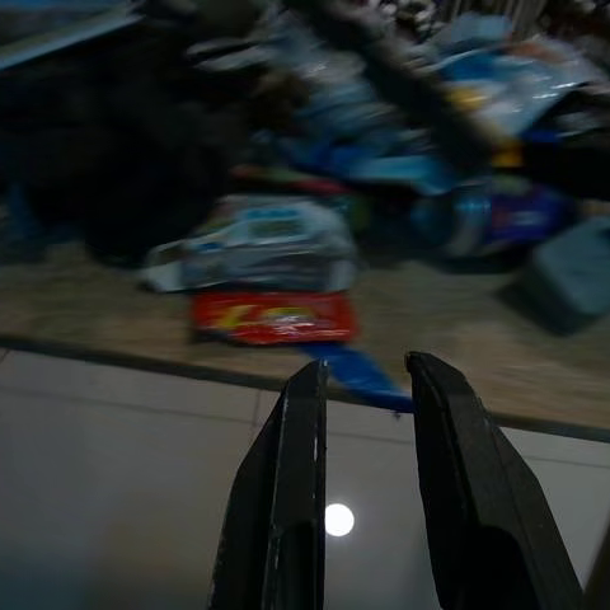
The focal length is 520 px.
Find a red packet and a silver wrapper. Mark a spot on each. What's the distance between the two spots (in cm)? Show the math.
Red packet: pixel (276, 318), depth ≈ 23.5 cm
Silver wrapper: pixel (257, 240), depth ≈ 25.2 cm
Gap across the image ≈ 3.9 cm
Depth gap = 25.2 − 23.5 = 1.7 cm
Total distance = √(gap across the image² + depth gap²) = √(3.9² + 1.7²) = 4.3 cm
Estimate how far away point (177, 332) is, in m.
0.224
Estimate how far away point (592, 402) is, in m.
0.227
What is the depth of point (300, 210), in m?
0.279
